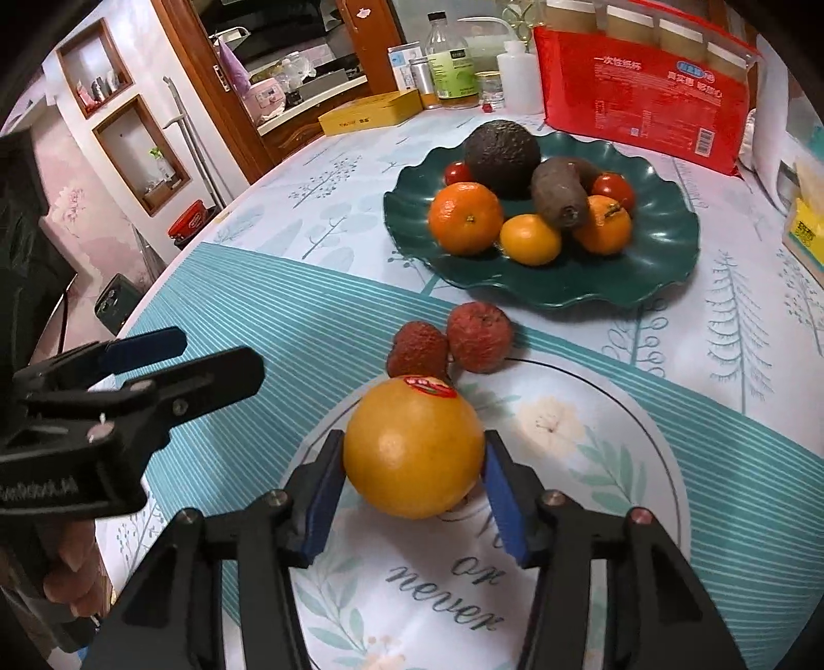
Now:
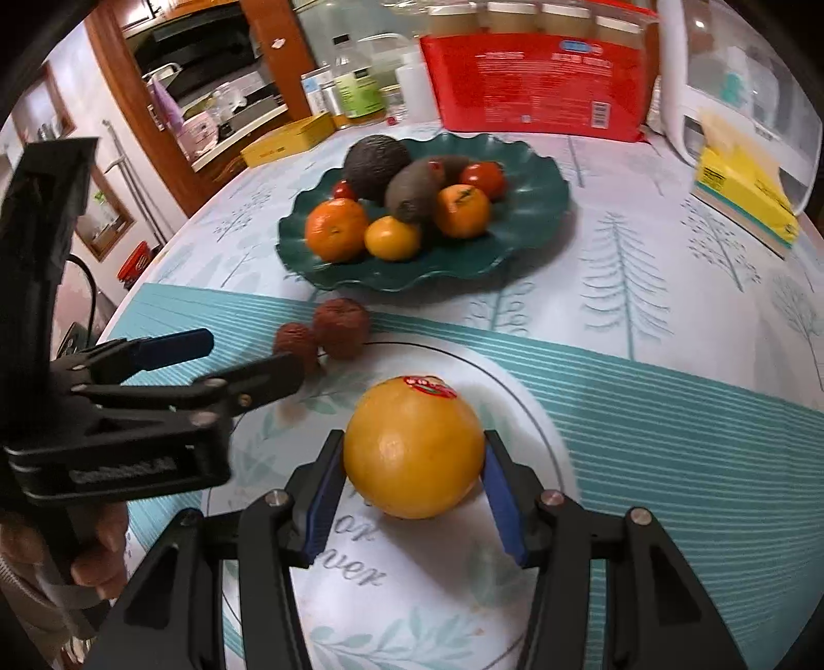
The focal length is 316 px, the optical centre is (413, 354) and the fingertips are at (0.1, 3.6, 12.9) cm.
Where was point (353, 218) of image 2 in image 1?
[490, 208]
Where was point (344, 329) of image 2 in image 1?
[489, 341]
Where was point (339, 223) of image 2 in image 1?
[474, 211]
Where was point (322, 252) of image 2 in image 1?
[449, 241]
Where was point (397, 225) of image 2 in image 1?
[541, 227]
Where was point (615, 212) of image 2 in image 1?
[726, 252]
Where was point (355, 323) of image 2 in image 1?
[501, 336]
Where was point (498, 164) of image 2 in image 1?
[622, 178]
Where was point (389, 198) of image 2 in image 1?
[541, 196]
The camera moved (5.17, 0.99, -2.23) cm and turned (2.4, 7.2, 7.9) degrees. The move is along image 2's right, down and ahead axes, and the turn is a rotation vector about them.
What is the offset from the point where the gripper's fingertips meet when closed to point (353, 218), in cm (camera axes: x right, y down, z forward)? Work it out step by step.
Match in image 1: (490, 208)
Lens distortion: too large to triangulate
Estimated depth ≈ 19.3 cm
Right of the camera ≈ -4.0 cm
Down from the camera ≈ -9.1 cm
From the fingertips = (right, down, depth) − fingertips = (-4.0, -9.1, 19.3) − (0.1, 3.6, 12.9) = (-4.1, -12.7, 6.4) cm
Between the fingers? no
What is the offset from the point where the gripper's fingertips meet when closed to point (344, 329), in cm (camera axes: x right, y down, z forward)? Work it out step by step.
Match in image 1: (489, 341)
Lens distortion: small
Corrected for the turn = (489, 341) rotated by (-2.4, -7.2, -7.9) degrees = (447, 347)
Shift in x = 447 − 344 = 103 px
Pixels from centre = 447 − 413 = 34 px
Depth = (focal length × move right − pixels from centre × move ahead) / shift = (316 × 5.17 − 34 × (-2.23)) / 103 = (1633.72 − (-75.82)) / 103 = 1709.54 / 103 = 16.6 cm
Right of the camera = (x − centre x) × depth / focal length = (344 − 413) × 16.6 / 316 = -3.6 cm
Down from the camera = (y − centre y) × depth / focal length = (329 − 354) × 16.6 / 316 = -1.3 cm
From the fingertips = (right, down, depth) − fingertips = (-3.6, -1.3, 16.6) − (0.1, 3.6, 12.9) = (-3.7, -4.9, 3.7) cm
Between the fingers? no
